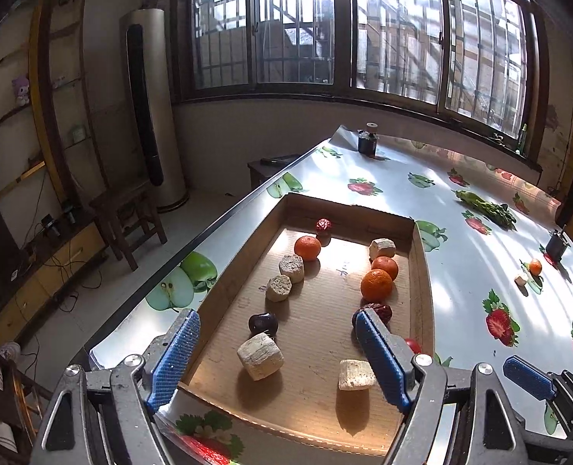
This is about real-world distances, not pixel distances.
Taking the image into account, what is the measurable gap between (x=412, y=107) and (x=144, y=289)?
59.56 inches

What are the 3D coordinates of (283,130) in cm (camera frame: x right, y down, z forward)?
(-1.6, -66.0, 143.5)

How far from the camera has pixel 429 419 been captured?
0.041 meters

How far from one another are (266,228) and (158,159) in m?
1.638

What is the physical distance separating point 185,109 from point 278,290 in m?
1.924

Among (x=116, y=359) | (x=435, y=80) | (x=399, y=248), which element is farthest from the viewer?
(x=435, y=80)

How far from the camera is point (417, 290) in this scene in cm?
23.4

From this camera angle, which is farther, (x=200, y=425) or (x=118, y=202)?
(x=118, y=202)

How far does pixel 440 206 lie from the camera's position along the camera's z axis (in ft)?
1.394

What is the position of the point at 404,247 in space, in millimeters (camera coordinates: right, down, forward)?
(172, 20, 314)

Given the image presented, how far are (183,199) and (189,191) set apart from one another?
207mm

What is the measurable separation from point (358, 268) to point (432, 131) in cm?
120.9

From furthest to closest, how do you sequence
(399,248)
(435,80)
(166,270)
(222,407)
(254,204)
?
(435,80) → (254,204) → (399,248) → (166,270) → (222,407)

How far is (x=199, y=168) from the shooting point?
1.888 meters

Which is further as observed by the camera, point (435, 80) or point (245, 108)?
point (245, 108)

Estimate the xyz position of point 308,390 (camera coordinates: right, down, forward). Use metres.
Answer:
(0.019, 0.131, 0.165)

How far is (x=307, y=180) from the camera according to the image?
0.474 m

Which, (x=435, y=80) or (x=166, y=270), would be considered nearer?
(x=166, y=270)

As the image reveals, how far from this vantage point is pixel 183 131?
1.727 m

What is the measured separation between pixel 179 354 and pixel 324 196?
389 millimetres

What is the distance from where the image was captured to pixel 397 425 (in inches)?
5.15

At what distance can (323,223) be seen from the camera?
1.067 feet

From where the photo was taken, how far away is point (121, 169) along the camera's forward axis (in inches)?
56.87
